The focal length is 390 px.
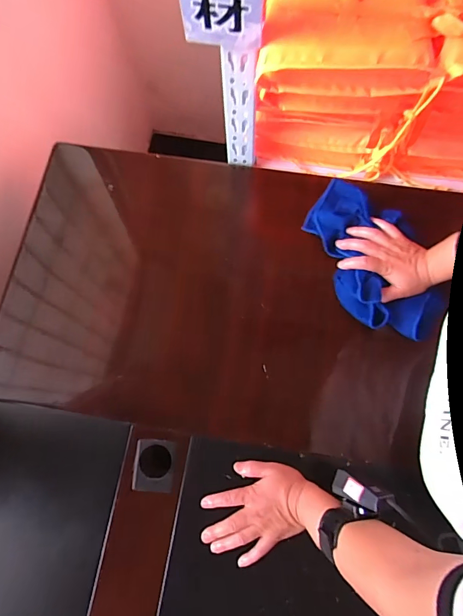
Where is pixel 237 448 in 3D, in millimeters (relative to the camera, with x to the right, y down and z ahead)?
(10, 214, 592)

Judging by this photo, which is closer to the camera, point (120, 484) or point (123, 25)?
point (120, 484)

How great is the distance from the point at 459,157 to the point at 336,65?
33.9 cm

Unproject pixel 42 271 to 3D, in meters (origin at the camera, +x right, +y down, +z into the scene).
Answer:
(-0.755, -0.147, 1.552)

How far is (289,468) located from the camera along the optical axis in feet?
1.855

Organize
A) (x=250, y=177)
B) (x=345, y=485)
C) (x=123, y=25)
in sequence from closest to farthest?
(x=345, y=485)
(x=250, y=177)
(x=123, y=25)

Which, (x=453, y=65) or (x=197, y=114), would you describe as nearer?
(x=453, y=65)

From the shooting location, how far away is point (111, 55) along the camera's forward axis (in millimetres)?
1280

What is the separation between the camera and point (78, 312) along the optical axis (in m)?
1.872

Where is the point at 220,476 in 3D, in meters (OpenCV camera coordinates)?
(-0.017, 0.252, 0.580)

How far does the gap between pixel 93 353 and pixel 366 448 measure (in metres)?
1.721

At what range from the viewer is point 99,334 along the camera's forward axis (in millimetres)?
2086

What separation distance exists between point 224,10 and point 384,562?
62.6 cm

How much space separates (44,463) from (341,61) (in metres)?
0.825

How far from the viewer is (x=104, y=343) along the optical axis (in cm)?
214.6

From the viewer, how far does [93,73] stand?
1.323 m

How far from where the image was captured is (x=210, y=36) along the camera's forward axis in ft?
1.644

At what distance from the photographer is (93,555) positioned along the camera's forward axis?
56.6 centimetres

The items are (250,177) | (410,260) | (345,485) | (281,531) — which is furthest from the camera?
(250,177)

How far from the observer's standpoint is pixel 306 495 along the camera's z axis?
515mm

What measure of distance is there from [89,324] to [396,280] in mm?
1685

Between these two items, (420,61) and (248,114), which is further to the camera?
(248,114)

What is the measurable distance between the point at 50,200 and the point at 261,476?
1296 mm
